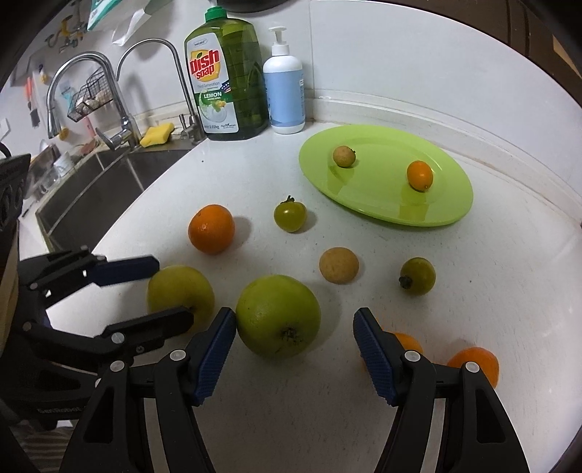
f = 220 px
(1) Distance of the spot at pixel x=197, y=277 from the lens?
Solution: 0.137 metres
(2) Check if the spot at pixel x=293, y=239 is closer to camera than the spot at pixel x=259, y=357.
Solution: no
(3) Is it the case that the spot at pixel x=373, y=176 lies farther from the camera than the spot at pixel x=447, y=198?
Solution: yes
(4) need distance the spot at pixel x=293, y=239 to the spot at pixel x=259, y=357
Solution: 0.102 metres
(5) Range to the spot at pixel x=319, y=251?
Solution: 0.186 metres
